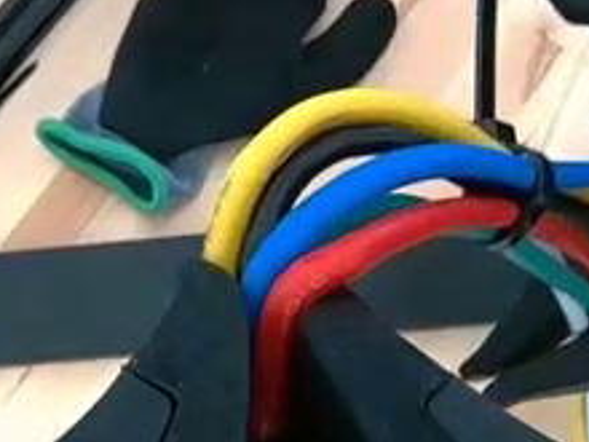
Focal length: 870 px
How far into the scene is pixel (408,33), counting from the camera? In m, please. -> 0.446 m.
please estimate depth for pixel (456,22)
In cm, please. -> 45.0 cm.
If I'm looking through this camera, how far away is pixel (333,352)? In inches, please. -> 3.3 in.
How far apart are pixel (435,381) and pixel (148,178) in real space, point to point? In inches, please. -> 13.0 in.
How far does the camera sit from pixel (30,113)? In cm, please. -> 42.7 cm.
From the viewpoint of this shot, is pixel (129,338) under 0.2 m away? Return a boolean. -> False
